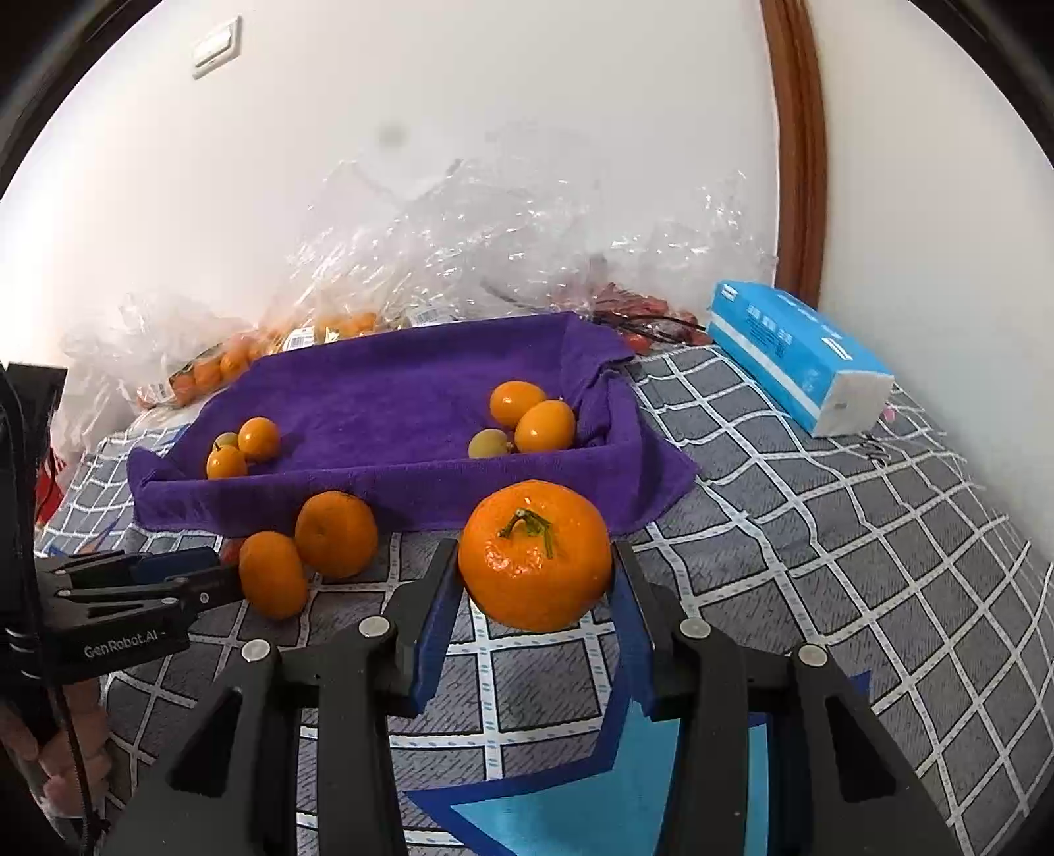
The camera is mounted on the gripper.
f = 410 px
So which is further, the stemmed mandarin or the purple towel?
purple towel
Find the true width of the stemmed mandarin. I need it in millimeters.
42
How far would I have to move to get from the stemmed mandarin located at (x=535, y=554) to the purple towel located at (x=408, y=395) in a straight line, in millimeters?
247
